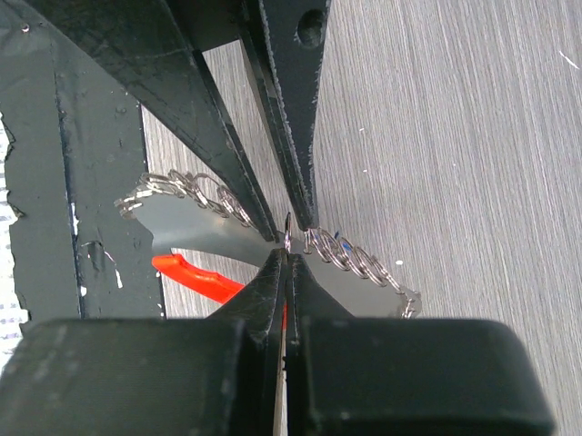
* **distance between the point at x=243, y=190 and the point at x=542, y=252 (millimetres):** 299
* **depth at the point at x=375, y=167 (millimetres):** 293
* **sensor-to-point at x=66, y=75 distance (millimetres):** 273
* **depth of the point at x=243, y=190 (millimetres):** 118
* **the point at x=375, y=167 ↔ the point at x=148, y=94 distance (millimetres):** 233
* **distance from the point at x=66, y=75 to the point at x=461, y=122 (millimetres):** 322
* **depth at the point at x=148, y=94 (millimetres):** 84
